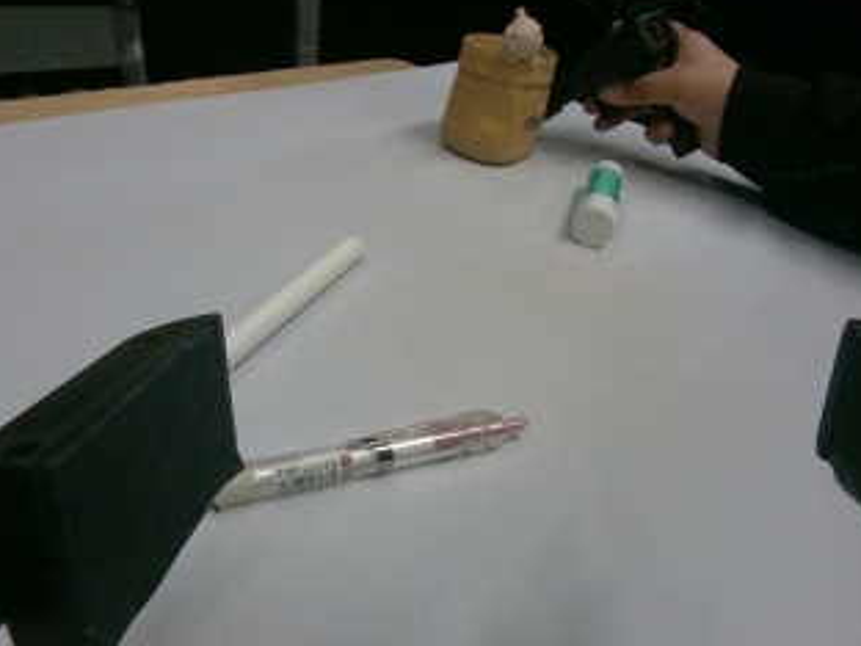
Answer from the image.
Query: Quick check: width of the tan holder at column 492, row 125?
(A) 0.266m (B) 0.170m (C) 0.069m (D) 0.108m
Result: (C) 0.069m
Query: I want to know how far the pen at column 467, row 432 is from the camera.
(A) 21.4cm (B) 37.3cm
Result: (A) 21.4cm
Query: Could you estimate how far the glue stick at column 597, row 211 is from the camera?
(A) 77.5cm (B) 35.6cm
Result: (B) 35.6cm
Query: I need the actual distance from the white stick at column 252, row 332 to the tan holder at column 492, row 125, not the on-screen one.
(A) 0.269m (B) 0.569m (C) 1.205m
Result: (A) 0.269m
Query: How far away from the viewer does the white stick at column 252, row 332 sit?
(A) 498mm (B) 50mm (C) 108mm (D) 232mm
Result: (D) 232mm
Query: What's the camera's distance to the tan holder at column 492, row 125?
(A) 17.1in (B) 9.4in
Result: (A) 17.1in
